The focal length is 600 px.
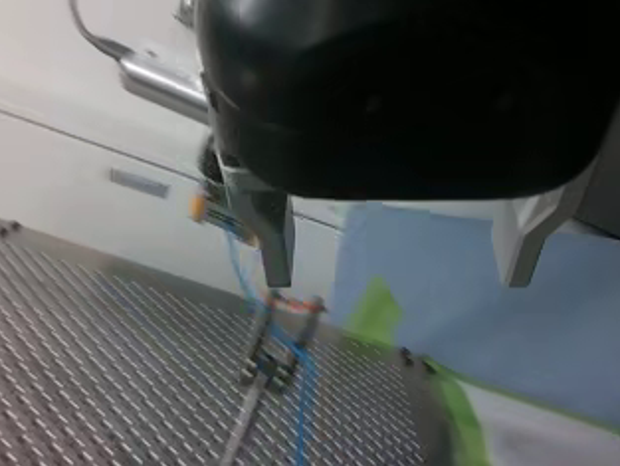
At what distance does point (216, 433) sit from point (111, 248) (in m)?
0.81

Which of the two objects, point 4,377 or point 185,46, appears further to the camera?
point 185,46

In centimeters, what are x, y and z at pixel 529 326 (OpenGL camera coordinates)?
(37.4, -15.8, -100.0)

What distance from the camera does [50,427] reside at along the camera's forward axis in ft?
1.39

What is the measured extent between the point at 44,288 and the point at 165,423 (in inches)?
8.97

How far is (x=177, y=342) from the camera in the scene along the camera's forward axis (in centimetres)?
59.9

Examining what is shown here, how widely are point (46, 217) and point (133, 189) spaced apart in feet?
0.57

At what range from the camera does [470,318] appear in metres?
1.00

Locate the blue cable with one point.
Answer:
(306,387)

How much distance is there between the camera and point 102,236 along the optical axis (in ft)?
3.95

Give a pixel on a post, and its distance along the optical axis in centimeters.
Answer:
(254, 399), 35.8 centimeters

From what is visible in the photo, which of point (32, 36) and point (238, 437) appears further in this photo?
point (32, 36)

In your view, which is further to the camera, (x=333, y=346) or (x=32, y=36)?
(x=32, y=36)

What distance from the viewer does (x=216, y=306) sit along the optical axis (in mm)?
711

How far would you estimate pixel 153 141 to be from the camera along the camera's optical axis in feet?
4.32

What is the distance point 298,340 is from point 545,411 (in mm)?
540

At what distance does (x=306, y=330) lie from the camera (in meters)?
0.35

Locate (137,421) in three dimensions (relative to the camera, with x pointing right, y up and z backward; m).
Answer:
(-0.129, -0.142, -0.460)

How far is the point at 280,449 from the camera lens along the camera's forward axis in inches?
19.17
